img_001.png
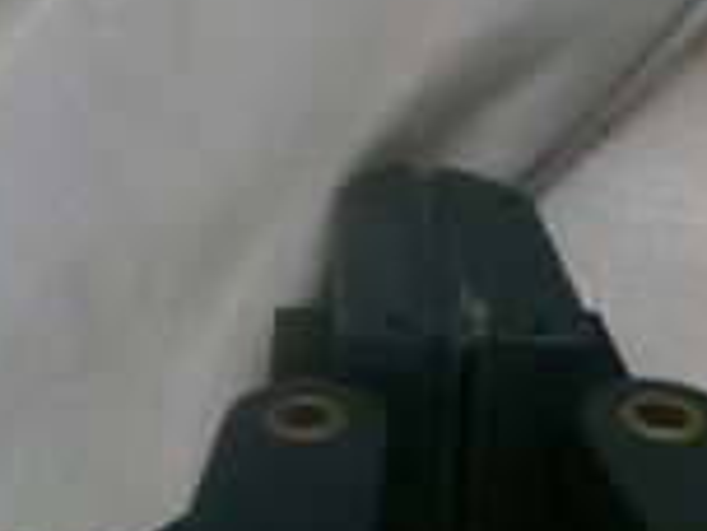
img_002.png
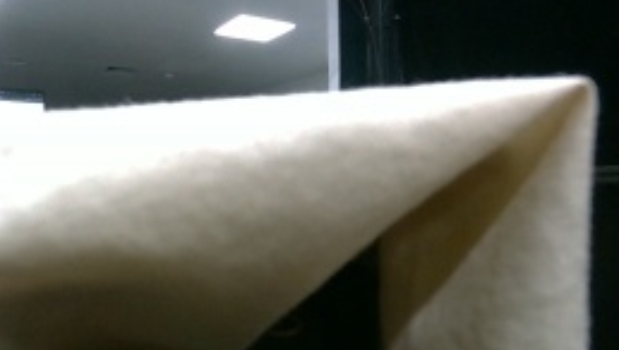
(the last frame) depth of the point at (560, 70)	1.245 metres
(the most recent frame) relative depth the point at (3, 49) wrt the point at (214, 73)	-1.232 metres
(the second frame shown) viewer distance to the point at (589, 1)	1.172 metres
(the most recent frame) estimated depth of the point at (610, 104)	1.156 metres
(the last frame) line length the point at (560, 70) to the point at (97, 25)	4.763 metres
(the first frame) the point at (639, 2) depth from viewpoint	0.096 metres
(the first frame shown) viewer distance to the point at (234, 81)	0.096 metres
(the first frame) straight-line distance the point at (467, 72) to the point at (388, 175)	0.012 metres
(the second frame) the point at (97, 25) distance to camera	5.061 metres
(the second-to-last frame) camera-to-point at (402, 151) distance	0.094 metres
